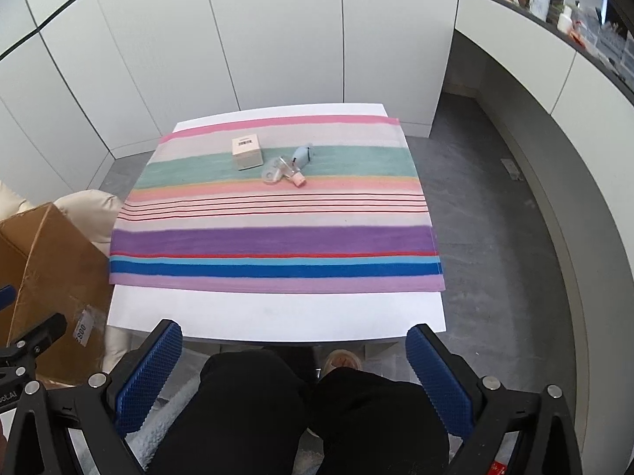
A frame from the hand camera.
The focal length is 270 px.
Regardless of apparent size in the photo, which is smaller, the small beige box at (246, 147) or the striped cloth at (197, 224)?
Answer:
the small beige box
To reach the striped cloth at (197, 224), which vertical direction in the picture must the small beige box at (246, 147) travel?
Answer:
down
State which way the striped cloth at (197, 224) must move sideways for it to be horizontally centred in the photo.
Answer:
right
